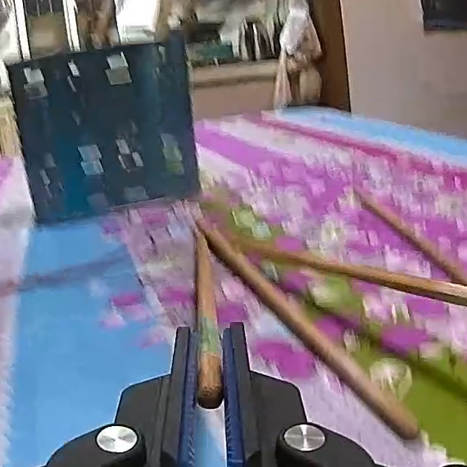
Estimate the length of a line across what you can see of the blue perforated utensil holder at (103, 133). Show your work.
Physical size ≈ 14.3 cm
Edge pixels: (21, 146), (192, 115)
Apparent size = √((192 - 21)² + (146 - 115)²) = 174 px
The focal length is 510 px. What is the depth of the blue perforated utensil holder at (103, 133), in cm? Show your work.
Depth = focal length × physical size / apparent size = 510 × 14.3 / 174 = 41.9 cm
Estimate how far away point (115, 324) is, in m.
0.240
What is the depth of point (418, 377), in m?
0.171
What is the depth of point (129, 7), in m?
3.521
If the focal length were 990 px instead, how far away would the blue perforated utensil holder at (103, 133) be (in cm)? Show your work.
Depth = focal length × physical size / apparent size = 990 × 14.3 / 174 = 81.4 cm
